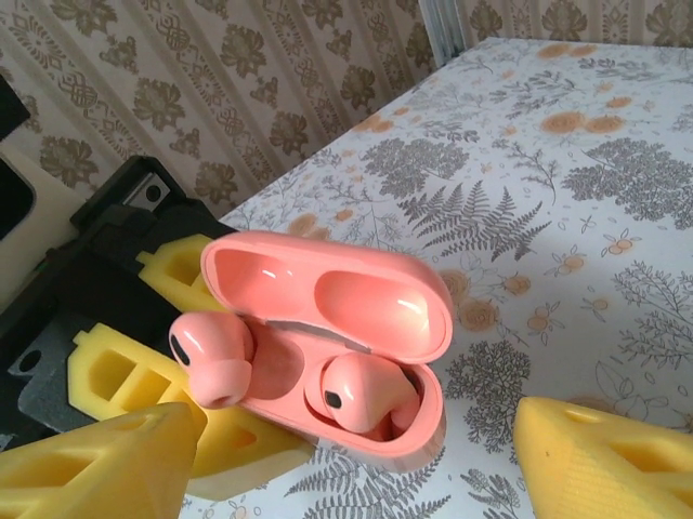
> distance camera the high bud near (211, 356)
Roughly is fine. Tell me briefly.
Maybe 89 mm.
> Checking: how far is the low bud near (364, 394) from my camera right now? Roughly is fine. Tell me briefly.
Maybe 76 mm.
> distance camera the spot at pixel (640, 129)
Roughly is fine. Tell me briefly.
Approximately 387 mm.
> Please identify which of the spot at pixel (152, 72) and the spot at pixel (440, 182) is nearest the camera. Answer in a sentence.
The spot at pixel (440, 182) is nearer the lens.
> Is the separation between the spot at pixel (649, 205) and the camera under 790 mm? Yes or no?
yes
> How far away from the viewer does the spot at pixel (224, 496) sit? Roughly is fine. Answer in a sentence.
I'd estimate 111 mm.
